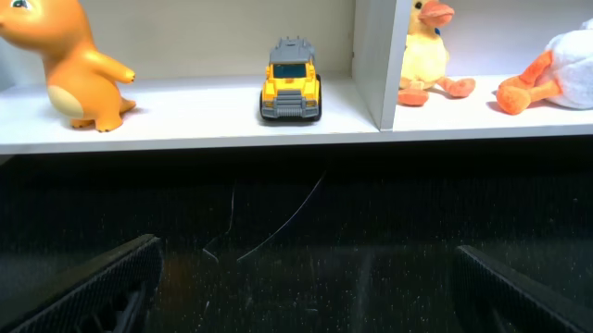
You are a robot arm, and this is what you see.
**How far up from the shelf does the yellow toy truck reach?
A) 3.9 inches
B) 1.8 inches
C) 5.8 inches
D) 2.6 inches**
D)

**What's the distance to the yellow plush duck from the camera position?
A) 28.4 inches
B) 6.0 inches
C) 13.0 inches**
C)

